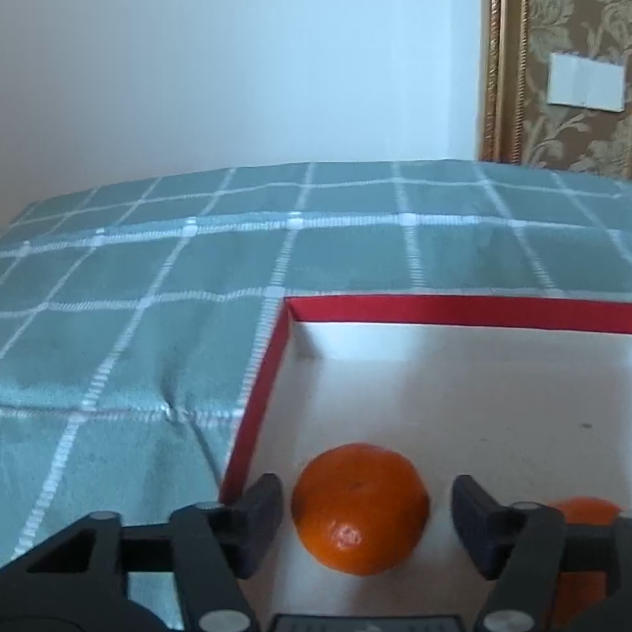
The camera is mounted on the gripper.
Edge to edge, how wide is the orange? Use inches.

I'd put it at 1.6 in.

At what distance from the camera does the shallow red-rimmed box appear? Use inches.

Roughly 9.0 in from the viewpoint.

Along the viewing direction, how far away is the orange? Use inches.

Around 5.1 in.

